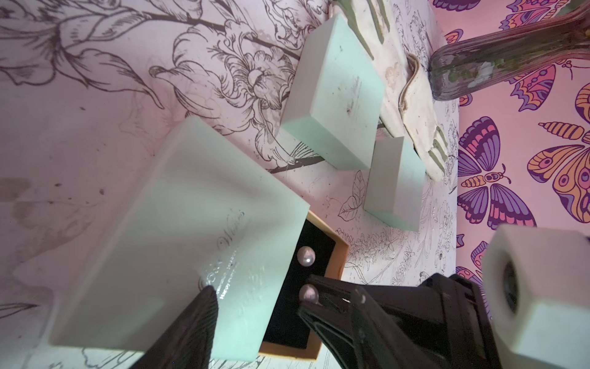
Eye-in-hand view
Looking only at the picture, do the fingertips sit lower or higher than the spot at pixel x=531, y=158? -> Lower.
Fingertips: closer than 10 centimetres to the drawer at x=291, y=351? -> Yes.
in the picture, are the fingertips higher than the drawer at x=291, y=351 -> Yes.
